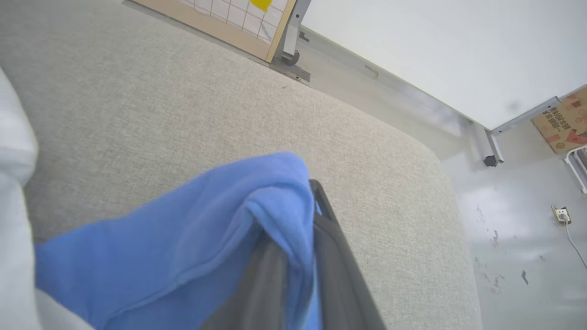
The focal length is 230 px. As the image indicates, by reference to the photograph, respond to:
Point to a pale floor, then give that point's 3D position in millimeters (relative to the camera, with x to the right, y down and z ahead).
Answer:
(504, 229), at (834, 259, 874)

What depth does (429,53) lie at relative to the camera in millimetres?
885

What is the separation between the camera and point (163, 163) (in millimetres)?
172

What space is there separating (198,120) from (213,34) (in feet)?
2.255

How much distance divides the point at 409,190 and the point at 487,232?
0.808m

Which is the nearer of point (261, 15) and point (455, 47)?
point (261, 15)

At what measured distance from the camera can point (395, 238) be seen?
25.0cm

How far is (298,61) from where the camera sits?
0.884 meters

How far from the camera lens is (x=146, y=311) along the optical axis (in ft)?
0.396

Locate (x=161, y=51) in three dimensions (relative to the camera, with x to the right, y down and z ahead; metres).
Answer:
(-0.130, -0.110, 0.218)

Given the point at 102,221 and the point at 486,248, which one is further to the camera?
the point at 486,248

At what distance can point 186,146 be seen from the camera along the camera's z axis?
7.34 inches

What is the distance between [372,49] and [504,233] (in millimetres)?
889

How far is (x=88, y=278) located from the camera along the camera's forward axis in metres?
0.118

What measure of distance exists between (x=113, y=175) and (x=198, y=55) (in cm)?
15.0

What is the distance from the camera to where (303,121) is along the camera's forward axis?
263mm

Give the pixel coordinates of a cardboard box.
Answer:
(561, 121)

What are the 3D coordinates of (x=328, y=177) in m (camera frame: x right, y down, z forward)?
(0.036, 0.014, 0.241)

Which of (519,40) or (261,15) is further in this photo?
(519,40)
